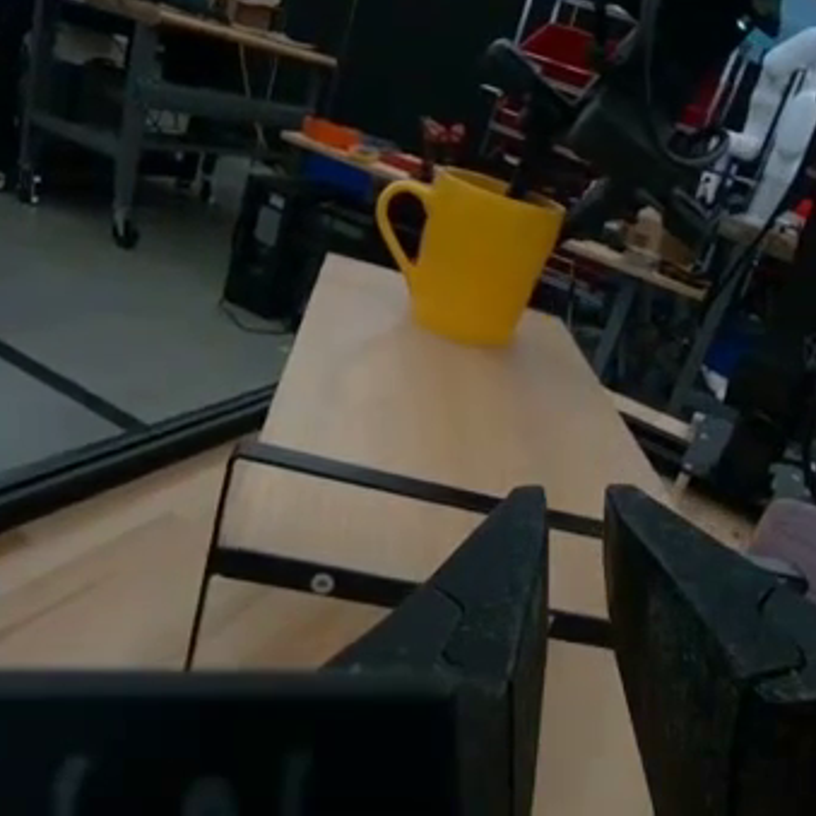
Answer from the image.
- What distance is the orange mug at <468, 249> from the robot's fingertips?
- 39.8 cm
